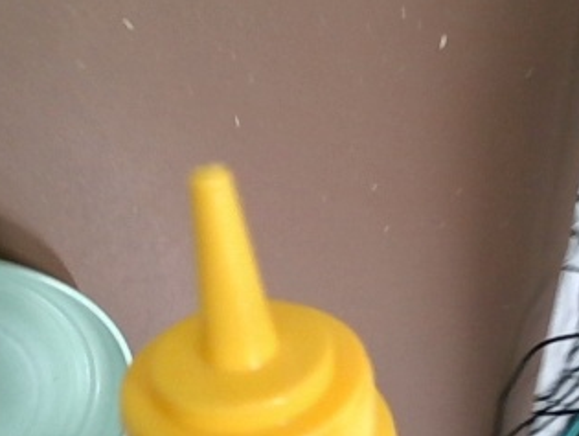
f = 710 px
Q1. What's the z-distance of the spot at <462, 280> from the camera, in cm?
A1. It's about 51.9 centimetres away.

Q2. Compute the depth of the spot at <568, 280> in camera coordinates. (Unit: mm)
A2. The depth is 623 millimetres.

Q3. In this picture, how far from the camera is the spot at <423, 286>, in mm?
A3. 494 millimetres from the camera.

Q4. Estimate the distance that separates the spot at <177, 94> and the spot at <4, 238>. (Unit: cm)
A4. 9.3 centimetres or so.

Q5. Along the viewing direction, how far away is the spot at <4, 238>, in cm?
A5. Somewhere near 30.1 centimetres.

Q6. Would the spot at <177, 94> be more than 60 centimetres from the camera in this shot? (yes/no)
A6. no

